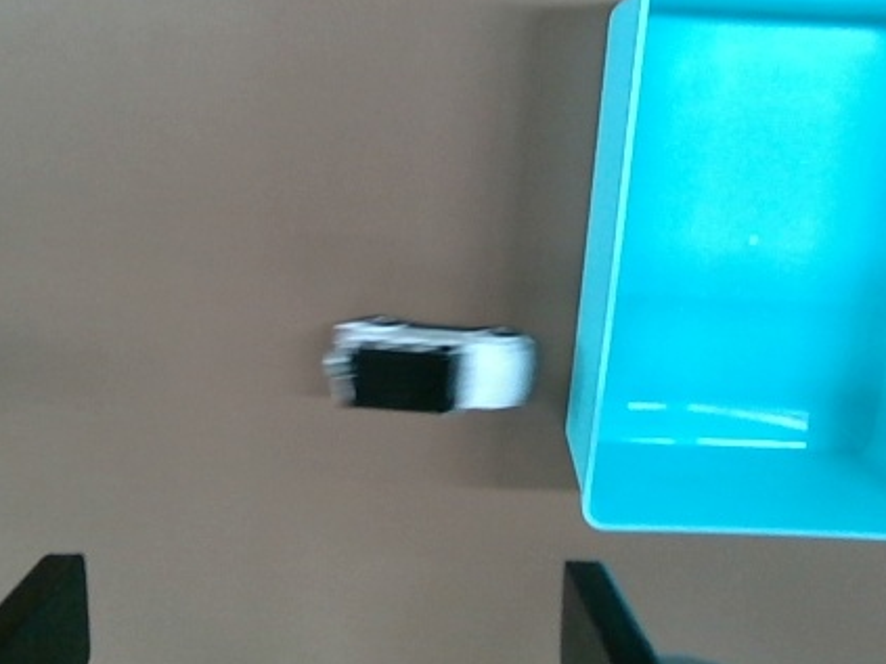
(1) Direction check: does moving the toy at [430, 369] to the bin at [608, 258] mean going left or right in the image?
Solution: Right.
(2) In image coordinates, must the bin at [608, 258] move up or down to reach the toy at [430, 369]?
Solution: Down.
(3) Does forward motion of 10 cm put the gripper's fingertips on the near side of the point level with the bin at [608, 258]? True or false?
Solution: True.
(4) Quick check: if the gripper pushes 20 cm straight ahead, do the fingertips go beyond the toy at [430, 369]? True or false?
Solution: False.
